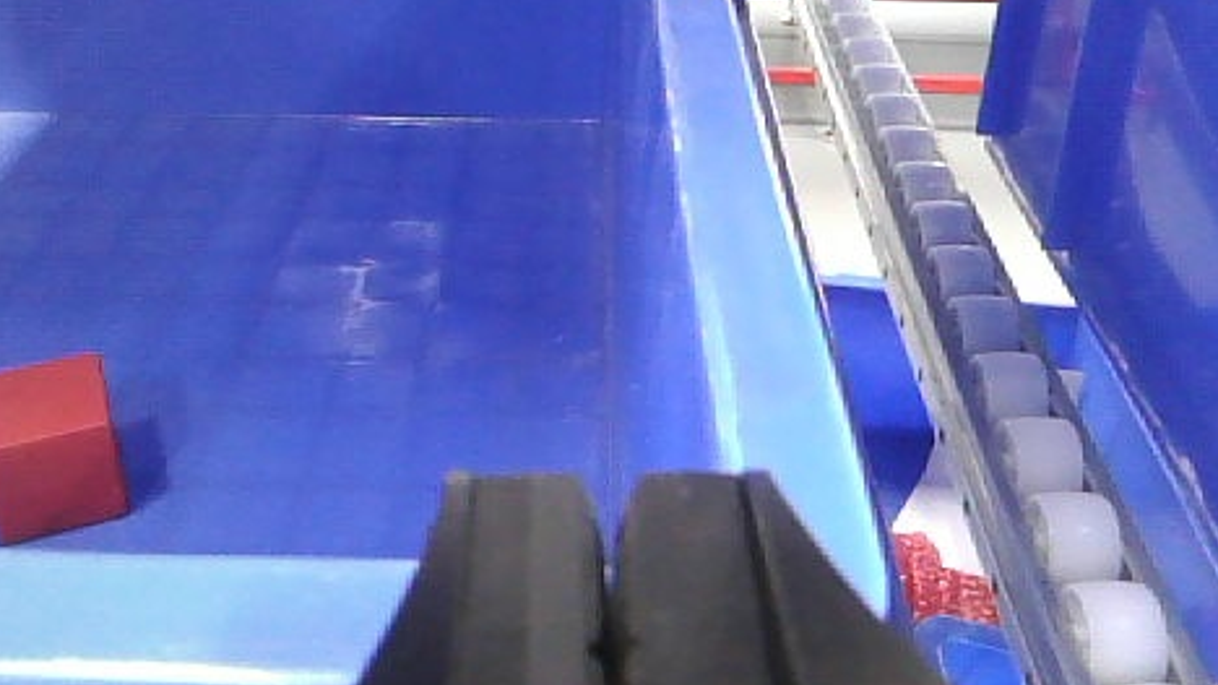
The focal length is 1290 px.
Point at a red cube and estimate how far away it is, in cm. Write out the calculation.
Position in the image: (45, 446)
Endpoints: (27, 365), (64, 530)
Size in the image = √((64 − 27)² + (530 − 365)²) = 169 px
Real size ≈ 4.8 cm
Distance = focal length × real size ÷ size in the image = 1290 × 4.8 ÷ 169 = 36.6 cm
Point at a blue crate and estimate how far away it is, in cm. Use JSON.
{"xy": [657, 22], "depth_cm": 27.1}
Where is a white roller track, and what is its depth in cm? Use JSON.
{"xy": [1021, 441], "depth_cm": 42.7}
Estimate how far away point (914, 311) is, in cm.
52.5
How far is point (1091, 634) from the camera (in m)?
0.360
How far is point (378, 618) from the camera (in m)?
0.135
